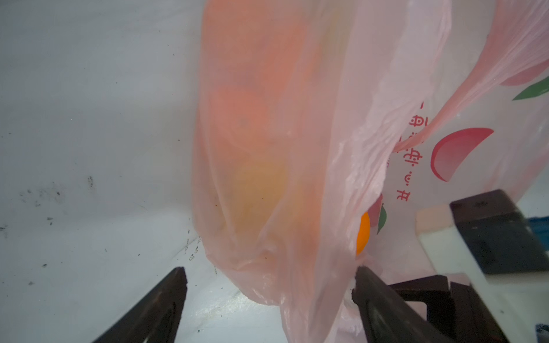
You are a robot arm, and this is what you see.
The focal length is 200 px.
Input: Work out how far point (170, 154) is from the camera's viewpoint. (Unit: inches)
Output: About 7.9 inches
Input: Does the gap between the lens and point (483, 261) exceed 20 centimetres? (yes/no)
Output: No
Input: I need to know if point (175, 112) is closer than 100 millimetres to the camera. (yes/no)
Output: No
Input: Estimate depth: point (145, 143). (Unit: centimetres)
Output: About 19.6 centimetres
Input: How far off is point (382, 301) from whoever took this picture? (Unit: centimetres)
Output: About 7.5 centimetres
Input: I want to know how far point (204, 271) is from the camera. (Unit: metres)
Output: About 0.198 metres
